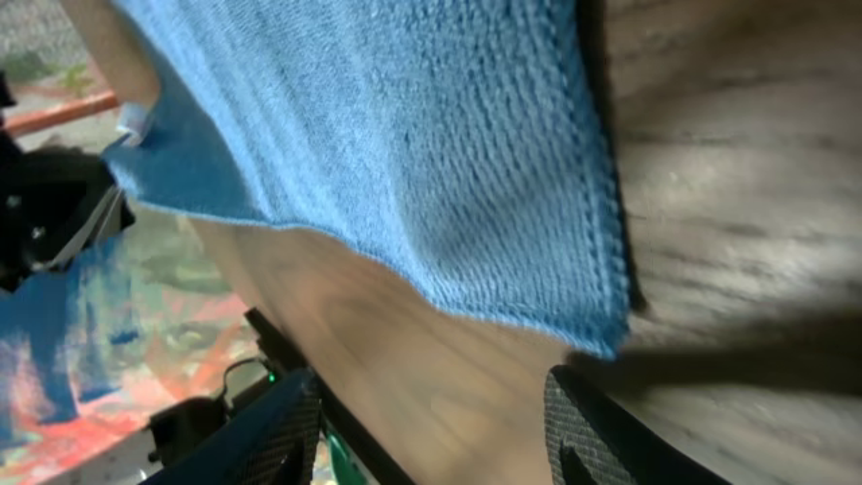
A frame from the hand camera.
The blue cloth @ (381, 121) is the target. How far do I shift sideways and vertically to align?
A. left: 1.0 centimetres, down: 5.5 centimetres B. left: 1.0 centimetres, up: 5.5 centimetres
B.
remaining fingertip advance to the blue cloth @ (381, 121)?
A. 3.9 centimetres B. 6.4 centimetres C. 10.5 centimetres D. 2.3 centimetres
D.
